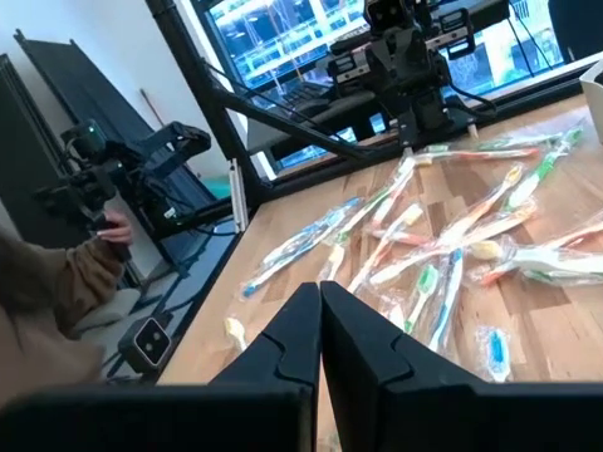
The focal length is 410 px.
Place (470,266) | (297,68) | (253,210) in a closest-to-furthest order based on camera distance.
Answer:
(470,266) → (253,210) → (297,68)

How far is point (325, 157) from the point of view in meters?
0.860

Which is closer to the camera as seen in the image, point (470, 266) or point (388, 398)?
point (388, 398)

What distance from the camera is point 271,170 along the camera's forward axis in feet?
2.924

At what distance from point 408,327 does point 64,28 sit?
11.344 feet

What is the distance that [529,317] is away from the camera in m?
0.318

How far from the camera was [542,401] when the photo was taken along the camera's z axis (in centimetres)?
3.6

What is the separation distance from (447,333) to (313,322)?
290 mm

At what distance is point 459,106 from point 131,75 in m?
3.422

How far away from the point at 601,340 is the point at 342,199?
44.0 cm

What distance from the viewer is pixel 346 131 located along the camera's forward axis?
1075mm

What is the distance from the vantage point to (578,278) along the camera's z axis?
0.329 m

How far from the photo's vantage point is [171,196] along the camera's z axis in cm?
96.8

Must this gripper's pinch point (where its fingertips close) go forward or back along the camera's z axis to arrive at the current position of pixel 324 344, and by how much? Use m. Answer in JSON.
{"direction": "back", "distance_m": 0.023}

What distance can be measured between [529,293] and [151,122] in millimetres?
3740

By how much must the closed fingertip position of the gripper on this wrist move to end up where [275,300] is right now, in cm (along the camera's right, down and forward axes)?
(-3.8, 7.1, 37.9)

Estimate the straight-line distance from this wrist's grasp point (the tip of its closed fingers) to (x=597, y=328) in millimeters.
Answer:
270

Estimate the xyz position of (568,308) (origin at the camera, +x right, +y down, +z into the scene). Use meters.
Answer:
(0.199, 0.062, 0.310)

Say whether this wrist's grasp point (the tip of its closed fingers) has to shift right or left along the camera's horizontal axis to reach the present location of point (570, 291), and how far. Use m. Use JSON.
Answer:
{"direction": "right", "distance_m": 0.203}

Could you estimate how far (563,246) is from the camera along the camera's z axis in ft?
1.202

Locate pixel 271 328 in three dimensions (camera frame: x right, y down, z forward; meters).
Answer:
(-0.006, 0.019, 0.076)

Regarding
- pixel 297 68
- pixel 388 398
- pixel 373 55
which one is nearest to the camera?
pixel 388 398

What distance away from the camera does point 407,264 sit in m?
0.422

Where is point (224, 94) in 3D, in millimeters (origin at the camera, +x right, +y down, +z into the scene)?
(-142, -240, 737)

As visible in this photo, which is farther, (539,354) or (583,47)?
(583,47)

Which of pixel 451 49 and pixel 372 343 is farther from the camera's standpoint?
pixel 451 49

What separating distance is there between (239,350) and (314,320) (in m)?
0.376
